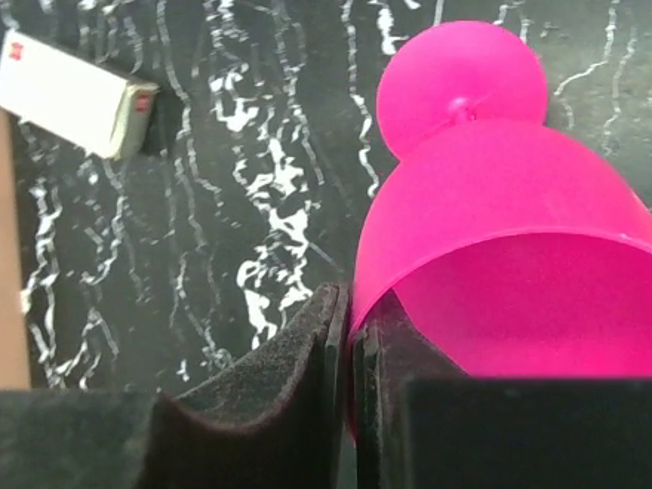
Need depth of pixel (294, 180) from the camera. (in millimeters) 399 millimeters
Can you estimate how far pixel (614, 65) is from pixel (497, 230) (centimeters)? 27 centimeters
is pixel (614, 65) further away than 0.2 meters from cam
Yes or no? Yes
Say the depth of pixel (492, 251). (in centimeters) 18 centimeters
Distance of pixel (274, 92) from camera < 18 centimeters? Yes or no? No
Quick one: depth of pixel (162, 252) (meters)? 0.45 meters
